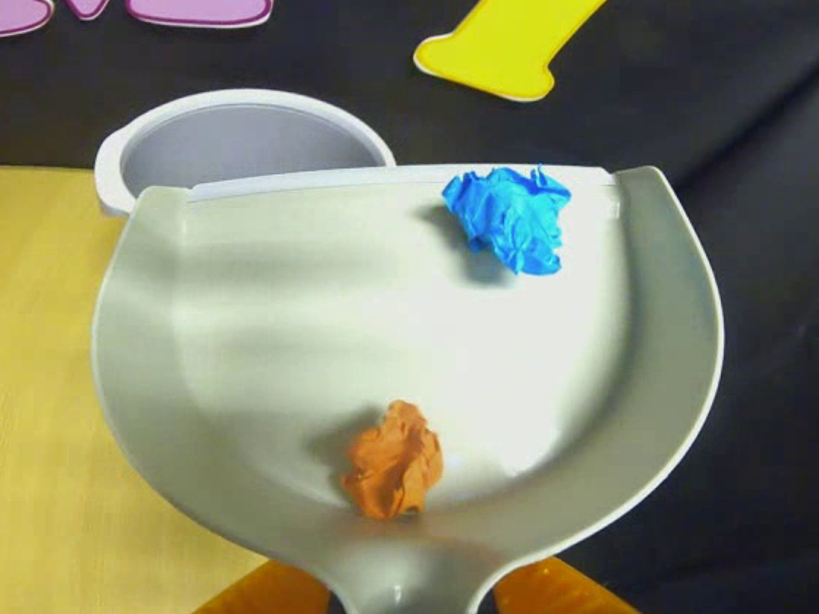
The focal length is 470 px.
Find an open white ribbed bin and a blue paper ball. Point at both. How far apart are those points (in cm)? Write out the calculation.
Open white ribbed bin: pixel (204, 145), depth: about 38.7 cm
Blue paper ball: pixel (512, 216), depth: about 15.5 cm
Offset in the image plane: about 27.7 cm
Depth offset = 38.7 - 15.5 = 23.2 cm
Total distance = sqrt(offset in the image plane^2 + depth offset^2) = sqrt(27.7^2 + 23.2^2) = 36.1 cm
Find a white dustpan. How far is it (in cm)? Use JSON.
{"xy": [290, 345], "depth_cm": 16.5}
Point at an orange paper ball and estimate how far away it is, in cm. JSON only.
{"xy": [394, 462], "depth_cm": 14.1}
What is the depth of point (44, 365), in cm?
32.8
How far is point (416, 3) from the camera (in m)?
0.329
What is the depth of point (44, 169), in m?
0.449
